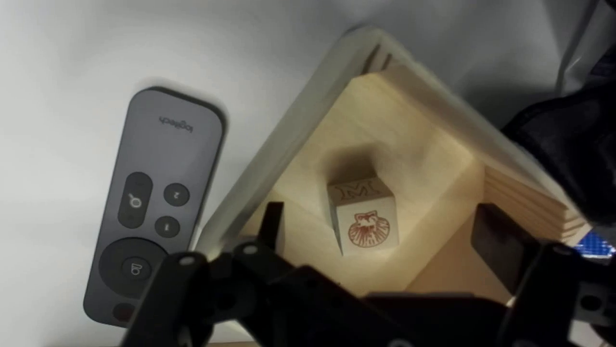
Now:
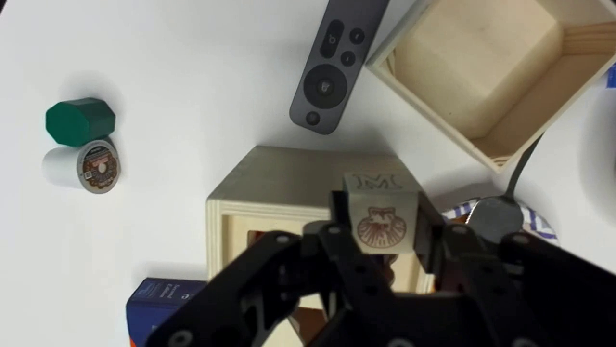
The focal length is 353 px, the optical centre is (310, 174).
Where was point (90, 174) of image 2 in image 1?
out of view
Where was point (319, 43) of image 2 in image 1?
[115, 207]
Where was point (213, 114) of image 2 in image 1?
out of view
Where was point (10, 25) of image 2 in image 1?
out of view
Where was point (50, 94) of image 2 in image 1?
out of view
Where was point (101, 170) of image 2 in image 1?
out of view
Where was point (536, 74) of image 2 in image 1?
[451, 225]
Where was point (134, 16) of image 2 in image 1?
out of view
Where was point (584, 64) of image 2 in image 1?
hidden
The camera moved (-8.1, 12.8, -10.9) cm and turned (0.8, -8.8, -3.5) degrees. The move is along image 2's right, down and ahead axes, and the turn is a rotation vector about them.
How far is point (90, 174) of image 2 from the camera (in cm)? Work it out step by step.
In image 1: out of view, so can't triangulate
Depth by eye ≈ 31.7 cm
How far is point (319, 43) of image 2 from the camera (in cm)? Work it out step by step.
In image 1: (115, 207)
Lens distortion: small
Corrected for the turn = (115, 207) rotated by (-0.8, 8.8, 3.5) degrees = (179, 200)
Disparity in y = 200 - 43 = 157 px
Pixels from centre = 200 - 174 = 26 px
Depth = (focal length · move down - pixels from centre · move ahead) / disparity = (353 · 12.8 - 26 · (-10.9)) / 157 = (4518.4 - (-283.4)) / 157 = 4801.8 / 157 = 30.6 cm
